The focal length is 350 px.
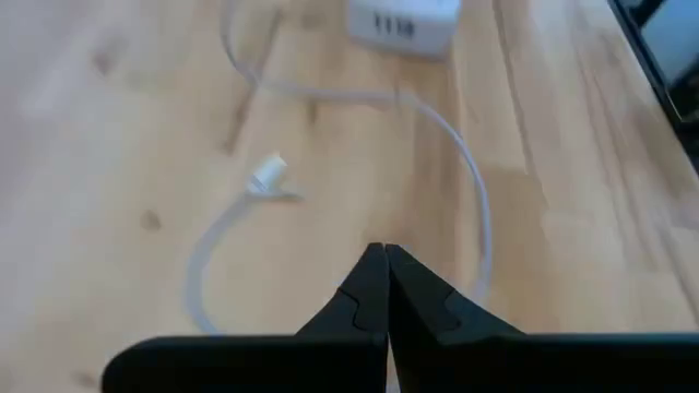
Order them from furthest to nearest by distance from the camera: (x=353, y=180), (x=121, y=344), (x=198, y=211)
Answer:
(x=353, y=180), (x=198, y=211), (x=121, y=344)

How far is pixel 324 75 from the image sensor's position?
1.090ft

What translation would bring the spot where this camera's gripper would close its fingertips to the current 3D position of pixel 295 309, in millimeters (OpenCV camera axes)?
(-46, 50, 112)

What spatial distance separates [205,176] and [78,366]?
137 millimetres

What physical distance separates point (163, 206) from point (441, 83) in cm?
26.6

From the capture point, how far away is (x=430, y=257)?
252 millimetres

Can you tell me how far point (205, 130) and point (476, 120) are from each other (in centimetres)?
23.7

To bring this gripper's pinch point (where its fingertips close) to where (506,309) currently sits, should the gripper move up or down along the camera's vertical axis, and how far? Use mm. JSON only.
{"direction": "down", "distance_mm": 55}

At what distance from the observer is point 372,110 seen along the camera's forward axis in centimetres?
31.9

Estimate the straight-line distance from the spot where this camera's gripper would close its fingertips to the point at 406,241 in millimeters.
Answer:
149

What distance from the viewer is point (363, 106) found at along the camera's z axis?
320 mm

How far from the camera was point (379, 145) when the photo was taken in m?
0.298

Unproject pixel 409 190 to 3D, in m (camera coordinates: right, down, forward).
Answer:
(0.044, -0.008, 0.279)

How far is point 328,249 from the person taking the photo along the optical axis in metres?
0.245

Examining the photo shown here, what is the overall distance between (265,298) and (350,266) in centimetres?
5.8

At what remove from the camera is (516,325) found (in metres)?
0.233

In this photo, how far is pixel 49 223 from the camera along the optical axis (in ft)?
0.758

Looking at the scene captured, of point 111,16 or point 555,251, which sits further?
point 111,16

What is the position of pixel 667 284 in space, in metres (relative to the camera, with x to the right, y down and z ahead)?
(0.235, 0.063, 0.261)

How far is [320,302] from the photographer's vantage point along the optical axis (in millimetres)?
226

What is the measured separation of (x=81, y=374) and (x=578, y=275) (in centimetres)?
32.2

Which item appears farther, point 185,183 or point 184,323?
point 185,183

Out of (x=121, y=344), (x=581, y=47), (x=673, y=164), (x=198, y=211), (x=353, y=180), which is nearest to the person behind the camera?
(x=121, y=344)

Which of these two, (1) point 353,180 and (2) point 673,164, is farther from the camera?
(2) point 673,164

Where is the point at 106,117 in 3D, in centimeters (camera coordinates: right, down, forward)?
(-19.7, -6.6, 28.1)

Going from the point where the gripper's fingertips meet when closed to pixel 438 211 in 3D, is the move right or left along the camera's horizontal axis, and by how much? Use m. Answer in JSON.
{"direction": "right", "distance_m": 0.056}

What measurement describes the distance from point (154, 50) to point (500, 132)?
32.7 cm
